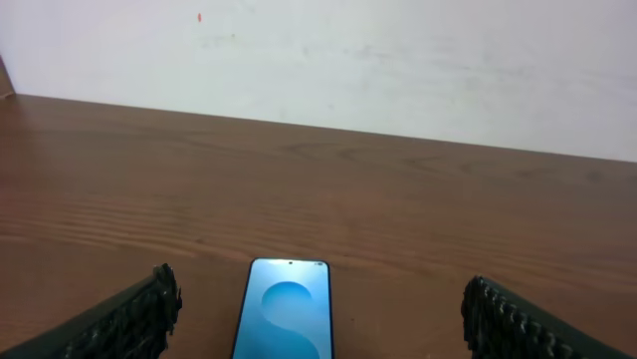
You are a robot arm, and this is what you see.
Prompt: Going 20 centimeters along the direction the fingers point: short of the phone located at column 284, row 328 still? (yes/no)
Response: No.

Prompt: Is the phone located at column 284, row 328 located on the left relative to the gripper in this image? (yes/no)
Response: Yes.

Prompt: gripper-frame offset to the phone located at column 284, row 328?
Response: Left by 2.8 centimeters, down by 14.3 centimeters, forward by 10.4 centimeters.

